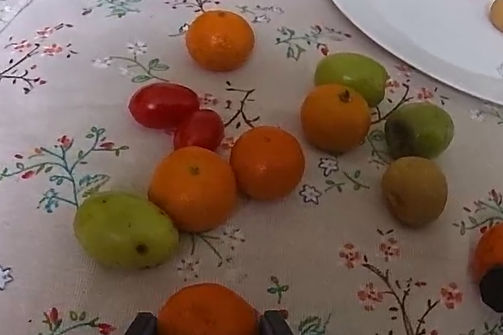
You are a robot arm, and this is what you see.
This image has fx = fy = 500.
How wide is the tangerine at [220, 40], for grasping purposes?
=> 3.4 cm
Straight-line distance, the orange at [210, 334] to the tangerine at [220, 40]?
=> 15.3 cm
